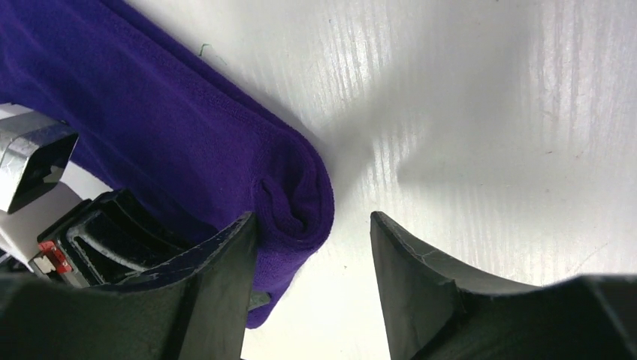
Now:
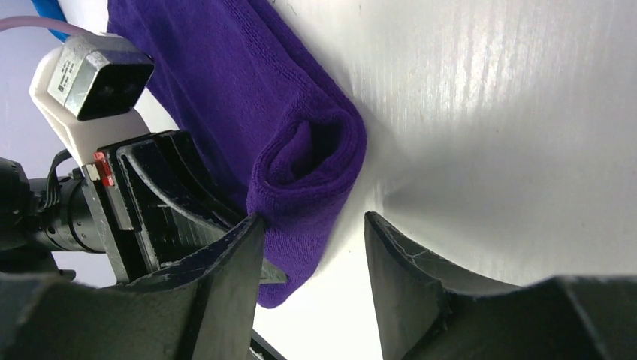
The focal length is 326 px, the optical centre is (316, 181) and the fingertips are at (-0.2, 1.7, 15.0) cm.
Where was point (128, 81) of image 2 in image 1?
[55, 157]
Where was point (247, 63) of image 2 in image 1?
[185, 112]
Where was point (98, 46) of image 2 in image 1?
[17, 131]
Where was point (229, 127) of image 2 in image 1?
[174, 172]
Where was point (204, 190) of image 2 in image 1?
[165, 243]
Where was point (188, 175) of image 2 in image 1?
[143, 231]
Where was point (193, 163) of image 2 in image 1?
[143, 217]
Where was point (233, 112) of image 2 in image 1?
[177, 158]
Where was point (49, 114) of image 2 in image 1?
out of view
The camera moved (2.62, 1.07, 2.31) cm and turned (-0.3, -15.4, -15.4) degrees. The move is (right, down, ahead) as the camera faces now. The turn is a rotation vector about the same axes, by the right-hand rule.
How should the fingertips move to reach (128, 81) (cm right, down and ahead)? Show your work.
Same point in image 1: (55, 157)
Lens distortion: small
Corrected for the turn = (55, 157) rotated by (0.3, 15.4, 15.4) degrees = (188, 111)
Shift in x = 188 − 128 = 60 px
Pixels from centre = 188 − 316 = -128 px
Depth = (focal length × move right − pixels from centre × move ahead) / shift = (326 × 2.62 − (-128) × 2.31) / 60 = (854.12 − (-295.68)) / 60 = 1149.8 / 60 = 19.2 cm
Right of the camera ≈ -11.2 cm
Down from the camera ≈ -6.0 cm
Offset = (right, down, depth) − fingertips = (-11.2, -6.0, 19.2) − (-0.2, 1.7, 15.0) = (-11.0, -7.7, 4.2) cm
Between the fingers? no
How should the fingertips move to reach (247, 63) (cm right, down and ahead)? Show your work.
Same point in image 1: (185, 112)
Lens distortion: small
Corrected for the turn = (185, 112) rotated by (0.3, 15.4, 15.4) degrees = (299, 95)
Shift in x = 299 − 247 = 52 px
Pixels from centre = 299 − 316 = -17 px
Depth = (focal length × move right − pixels from centre × move ahead) / shift = (326 × 2.62 − (-17) × 2.31) / 52 = (854.12 − (-39.27)) / 52 = 893.39 / 52 = 17.2 cm
Right of the camera = (x − centre x) × depth / focal length = (247 − 316) × 17.2 / 326 = -3.6 cm
Down from the camera = (y − centre y) × depth / focal length = (63 − 181) × 17.2 / 326 = -6.2 cm
Offset = (right, down, depth) − fingertips = (-3.6, -6.2, 17.2) − (-0.2, 1.7, 15.0) = (-3.4, -7.9, 2.2) cm
Between the fingers? no
